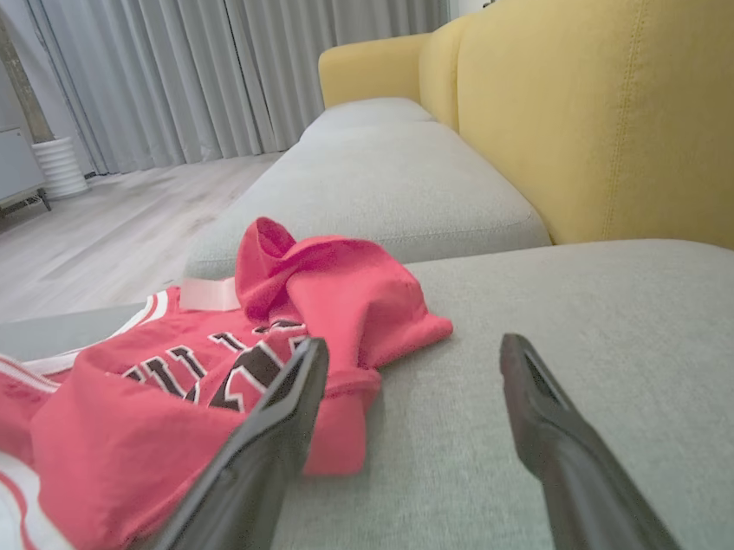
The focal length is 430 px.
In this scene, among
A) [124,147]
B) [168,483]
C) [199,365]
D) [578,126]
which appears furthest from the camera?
[124,147]

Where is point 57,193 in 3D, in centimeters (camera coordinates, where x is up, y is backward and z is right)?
(52.4, -299.3, -200.8)

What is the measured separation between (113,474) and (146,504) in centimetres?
2.0

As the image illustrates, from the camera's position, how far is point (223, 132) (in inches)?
141.31

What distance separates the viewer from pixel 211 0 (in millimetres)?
3238

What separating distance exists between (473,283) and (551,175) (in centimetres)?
38.1

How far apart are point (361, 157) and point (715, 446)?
0.86 metres

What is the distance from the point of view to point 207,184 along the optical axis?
283.4 cm

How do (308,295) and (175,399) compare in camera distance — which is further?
(308,295)

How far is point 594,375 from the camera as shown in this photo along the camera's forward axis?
0.748ft

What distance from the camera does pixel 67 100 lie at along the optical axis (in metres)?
3.52

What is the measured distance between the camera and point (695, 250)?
0.39 m

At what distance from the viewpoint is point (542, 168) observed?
67.7 centimetres

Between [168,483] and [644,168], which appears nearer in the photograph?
[168,483]

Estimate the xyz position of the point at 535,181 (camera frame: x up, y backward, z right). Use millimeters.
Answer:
(158, -710, 283)

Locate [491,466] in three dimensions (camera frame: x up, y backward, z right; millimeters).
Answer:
(-88, -184, 57)

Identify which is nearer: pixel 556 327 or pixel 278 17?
pixel 556 327

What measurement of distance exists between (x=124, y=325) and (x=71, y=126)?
3.94 m

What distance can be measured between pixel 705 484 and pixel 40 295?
6.065 feet

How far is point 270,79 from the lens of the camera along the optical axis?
343.2 cm

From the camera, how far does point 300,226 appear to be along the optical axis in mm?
645

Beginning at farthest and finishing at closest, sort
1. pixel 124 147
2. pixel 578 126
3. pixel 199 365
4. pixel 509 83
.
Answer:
pixel 124 147 → pixel 509 83 → pixel 578 126 → pixel 199 365

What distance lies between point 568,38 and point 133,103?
12.198 feet
